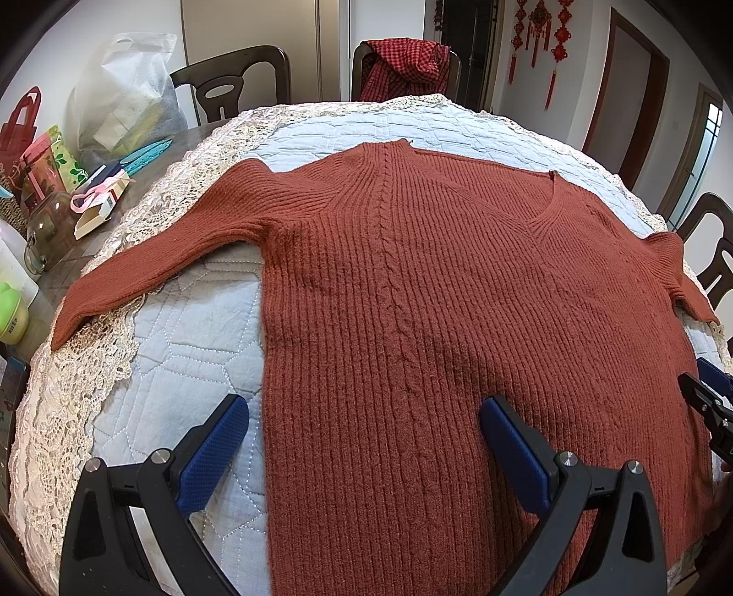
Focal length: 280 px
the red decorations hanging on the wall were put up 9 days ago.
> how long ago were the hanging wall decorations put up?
9 days ago
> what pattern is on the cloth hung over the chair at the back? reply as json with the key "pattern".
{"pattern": "checked"}
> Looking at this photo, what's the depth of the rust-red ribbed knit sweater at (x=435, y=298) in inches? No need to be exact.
I'd say 5 in.
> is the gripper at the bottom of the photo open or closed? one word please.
open
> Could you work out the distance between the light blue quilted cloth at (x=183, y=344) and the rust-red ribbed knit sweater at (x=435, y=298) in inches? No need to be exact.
Best guess: 5 in.
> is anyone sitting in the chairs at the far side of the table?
no, nobody is sitting there.
